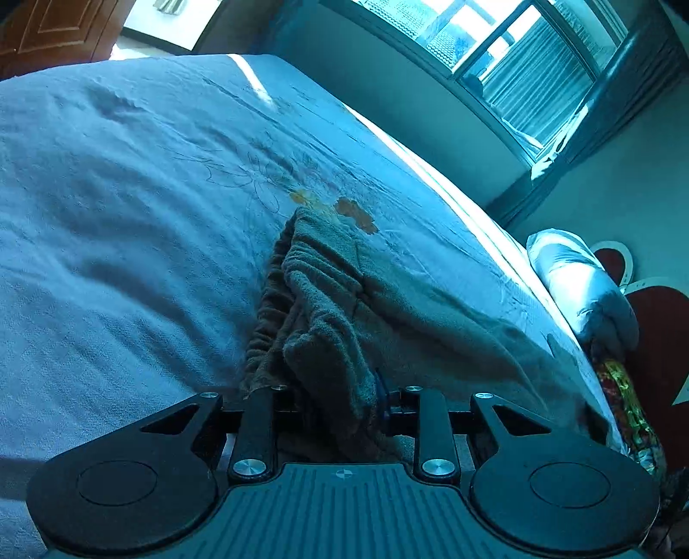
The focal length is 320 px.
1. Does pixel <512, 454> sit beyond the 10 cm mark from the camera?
No
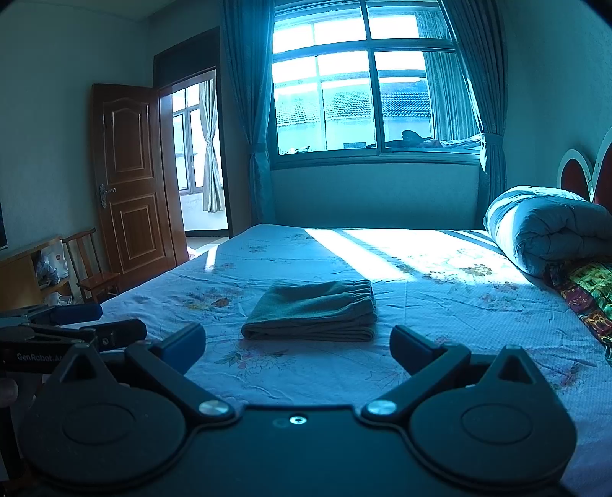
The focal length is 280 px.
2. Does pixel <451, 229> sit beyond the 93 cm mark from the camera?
Yes
